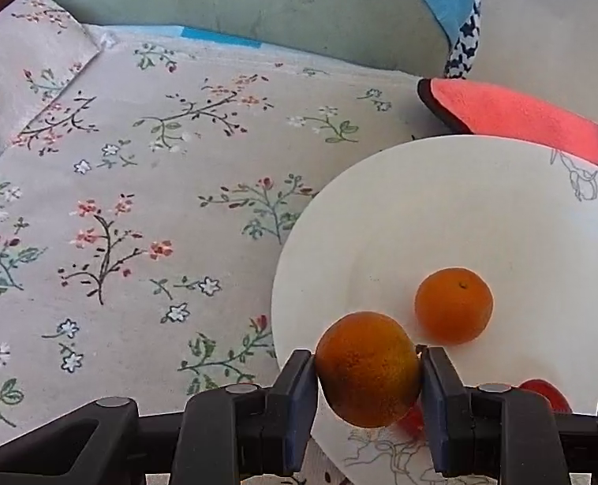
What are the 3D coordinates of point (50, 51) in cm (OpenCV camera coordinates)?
(-15.8, -11.7, 33.3)

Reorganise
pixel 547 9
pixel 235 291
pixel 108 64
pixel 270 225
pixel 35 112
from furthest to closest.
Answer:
pixel 547 9
pixel 108 64
pixel 35 112
pixel 270 225
pixel 235 291

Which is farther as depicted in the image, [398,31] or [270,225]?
[398,31]

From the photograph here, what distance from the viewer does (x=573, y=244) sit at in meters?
0.260

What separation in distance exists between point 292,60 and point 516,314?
0.215 meters

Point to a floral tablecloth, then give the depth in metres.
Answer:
[57,189], 0.279 metres

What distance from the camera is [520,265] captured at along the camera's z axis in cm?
25.3

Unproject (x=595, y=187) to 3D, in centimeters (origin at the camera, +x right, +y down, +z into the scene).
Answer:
(15.0, -2.8, 27.2)

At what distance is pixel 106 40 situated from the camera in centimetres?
35.9

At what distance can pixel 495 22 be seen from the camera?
1.117 meters

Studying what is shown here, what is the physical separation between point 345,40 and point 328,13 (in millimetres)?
22

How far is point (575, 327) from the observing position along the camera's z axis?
0.232 m

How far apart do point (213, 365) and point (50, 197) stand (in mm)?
126

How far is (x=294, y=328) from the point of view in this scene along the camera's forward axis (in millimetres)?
220

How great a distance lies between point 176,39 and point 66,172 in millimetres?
131

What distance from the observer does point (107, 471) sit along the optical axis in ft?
0.258

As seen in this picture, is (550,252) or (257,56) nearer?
(550,252)

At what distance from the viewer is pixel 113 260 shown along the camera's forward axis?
0.251 meters
